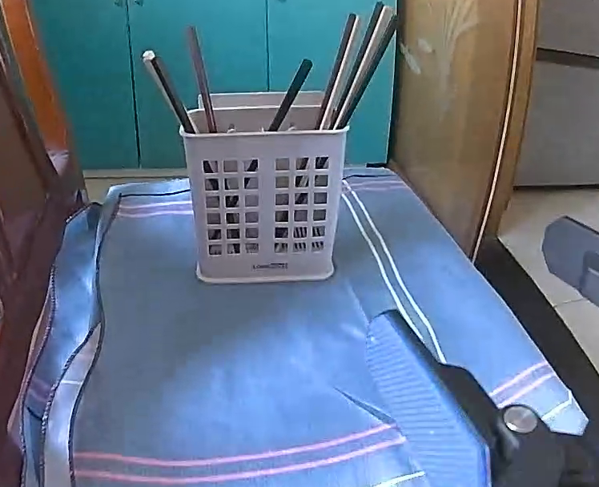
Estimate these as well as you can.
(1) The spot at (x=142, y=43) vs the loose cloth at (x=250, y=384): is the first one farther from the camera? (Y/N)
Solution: Y
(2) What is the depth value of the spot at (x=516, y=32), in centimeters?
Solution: About 88.1 cm
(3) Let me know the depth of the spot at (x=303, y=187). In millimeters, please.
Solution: About 432 mm
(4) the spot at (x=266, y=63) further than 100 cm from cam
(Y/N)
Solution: Y
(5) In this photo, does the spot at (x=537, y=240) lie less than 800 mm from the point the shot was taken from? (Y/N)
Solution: N
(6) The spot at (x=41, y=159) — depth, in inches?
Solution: About 15.5 in
